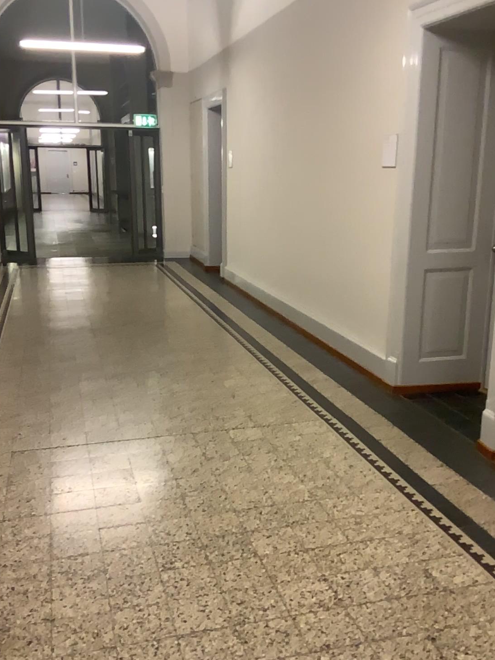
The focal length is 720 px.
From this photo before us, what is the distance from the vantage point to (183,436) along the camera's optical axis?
4.10 metres

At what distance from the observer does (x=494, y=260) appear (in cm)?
491

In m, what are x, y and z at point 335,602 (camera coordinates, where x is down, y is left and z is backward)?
(0.97, -0.31, -2.55)

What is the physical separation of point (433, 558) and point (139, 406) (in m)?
2.31

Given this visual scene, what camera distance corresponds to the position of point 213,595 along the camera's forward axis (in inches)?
102

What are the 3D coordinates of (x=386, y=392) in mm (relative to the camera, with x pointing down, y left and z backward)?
(433, -957, -4922)

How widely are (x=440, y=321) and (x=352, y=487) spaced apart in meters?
1.83

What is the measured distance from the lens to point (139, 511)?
127 inches

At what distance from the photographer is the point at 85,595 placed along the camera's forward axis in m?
2.59

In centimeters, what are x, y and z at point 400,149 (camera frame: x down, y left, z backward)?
(-117, -99, -464)

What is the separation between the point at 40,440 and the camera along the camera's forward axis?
4.03 metres

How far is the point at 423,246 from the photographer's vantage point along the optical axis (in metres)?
4.72

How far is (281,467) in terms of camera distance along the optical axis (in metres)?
3.71

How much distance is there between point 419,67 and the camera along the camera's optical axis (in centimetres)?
444

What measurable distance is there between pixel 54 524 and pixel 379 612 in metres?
1.44
